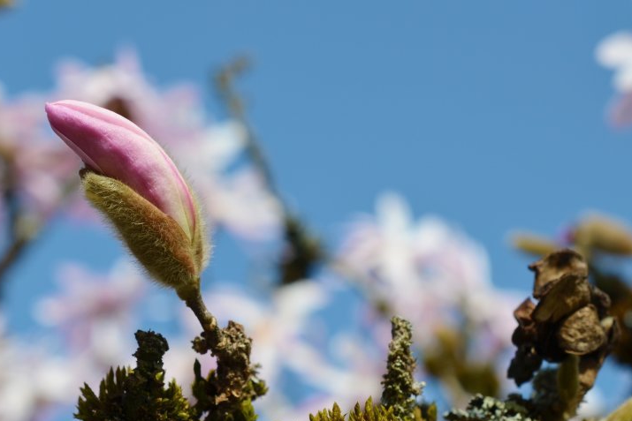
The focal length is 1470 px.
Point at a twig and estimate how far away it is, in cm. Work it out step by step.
Pixel: (294, 227)
Edge pixels: (224, 66), (308, 275)
Span in the image = √((308 − 224)² + (275 − 66)²) = 225 px
Actual span ≈ 11.3 cm
Distance from the camera = focal length × actual span ÷ span in the image = 1470 × 11.3 ÷ 225 = 73.8 cm
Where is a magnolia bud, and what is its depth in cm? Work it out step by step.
Pixel: (136, 191)
Edge pixels: (71, 101), (197, 287)
Span in the image = √((197 − 71)² + (287 − 101)²) = 225 px
Actual span ≈ 4.9 cm
Distance from the camera = focal length × actual span ÷ span in the image = 1470 × 4.9 ÷ 225 = 32.0 cm
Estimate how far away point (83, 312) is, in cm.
103.6
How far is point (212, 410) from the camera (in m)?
0.336
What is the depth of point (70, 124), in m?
0.317
